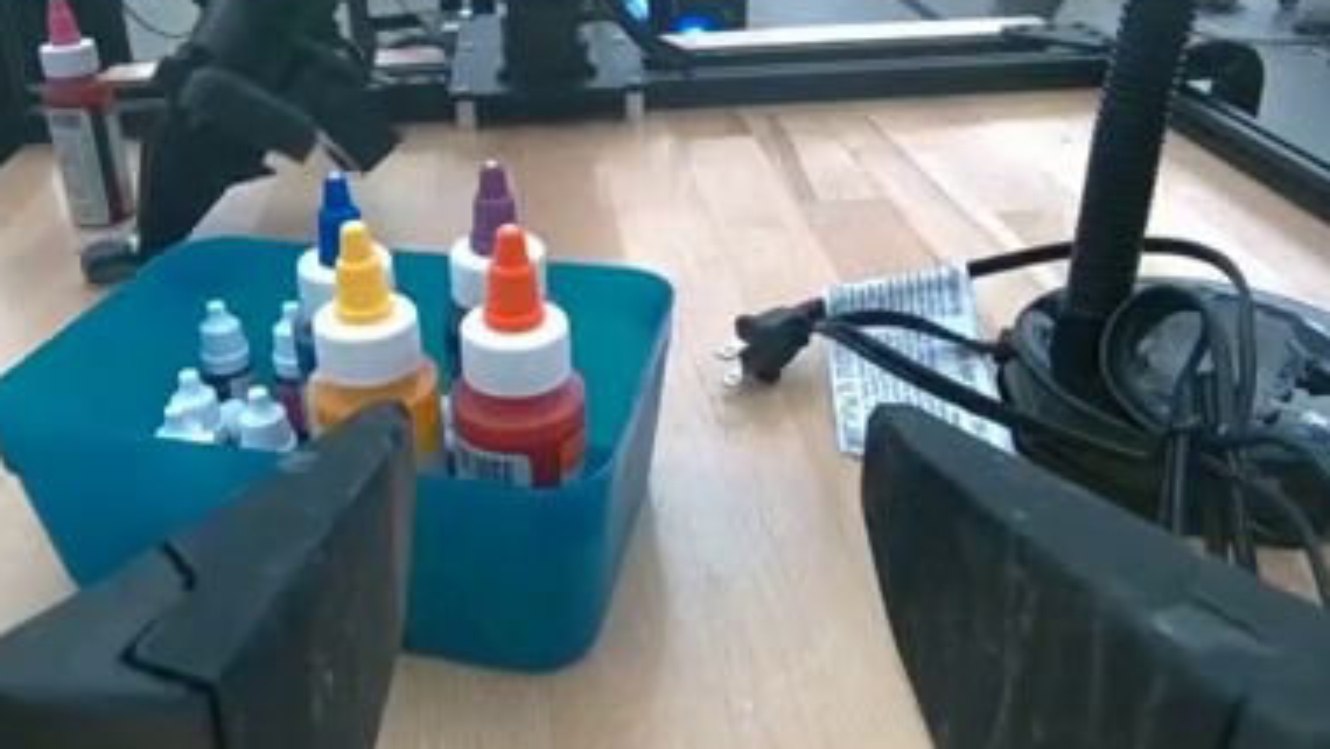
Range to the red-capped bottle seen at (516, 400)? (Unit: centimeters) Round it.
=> approx. 27 centimeters
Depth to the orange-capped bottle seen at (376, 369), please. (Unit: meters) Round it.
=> approx. 0.28 meters
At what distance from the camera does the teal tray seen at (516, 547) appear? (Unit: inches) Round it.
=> approx. 11 inches
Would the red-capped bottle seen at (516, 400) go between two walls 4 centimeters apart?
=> yes
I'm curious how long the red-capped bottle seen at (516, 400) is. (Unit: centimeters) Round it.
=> approx. 6 centimeters
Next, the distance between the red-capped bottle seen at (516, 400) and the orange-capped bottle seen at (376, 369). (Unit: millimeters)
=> approx. 37 millimeters
